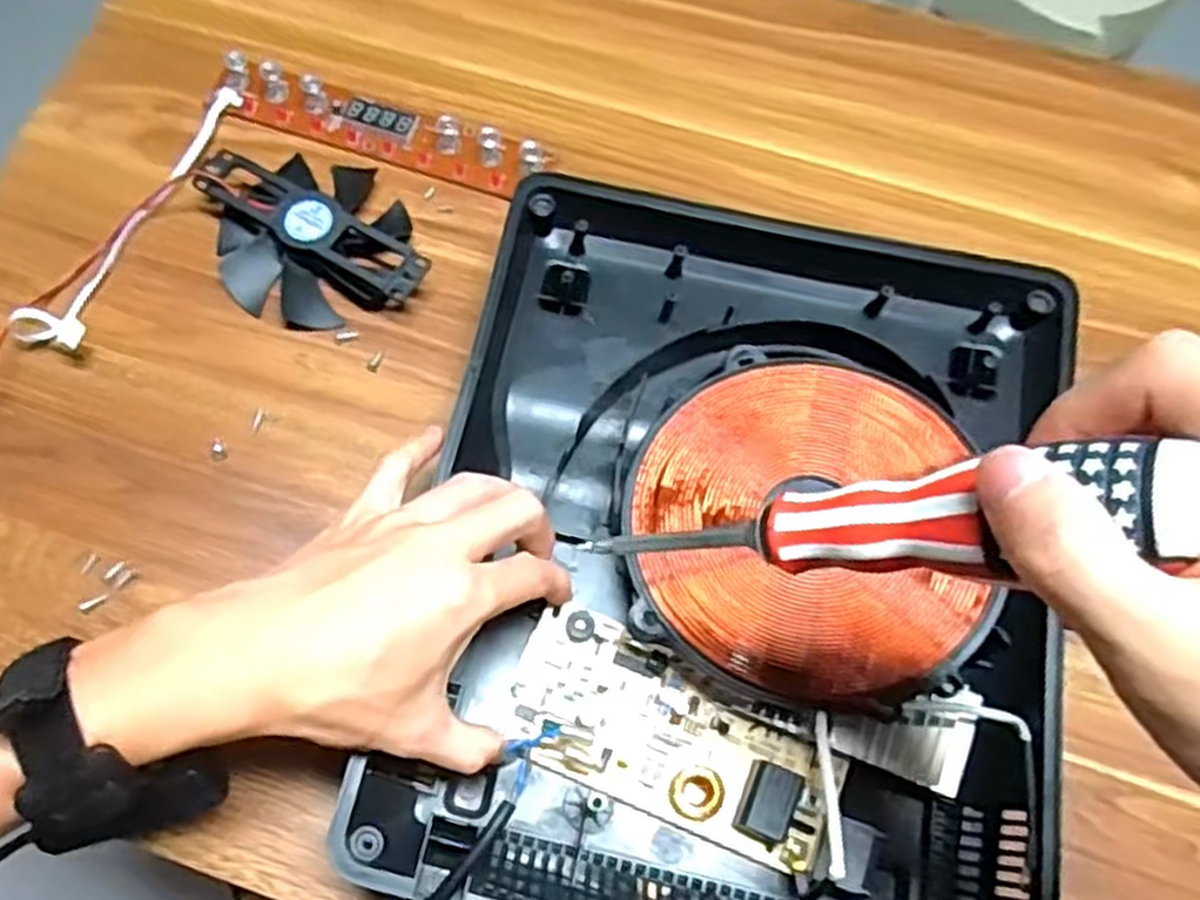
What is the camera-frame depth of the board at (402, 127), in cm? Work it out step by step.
Edge pixels: (220, 77), (545, 171)
Real size parallel to the image plane ≈ 19.4 cm
Size in the image = √((545 − 220)² + (171 − 77)²) = 338 px
Focal length ≈ 910 px
Distance = focal length × real size / size in the image = 910 × 19.4 / 338 = 52.2 cm
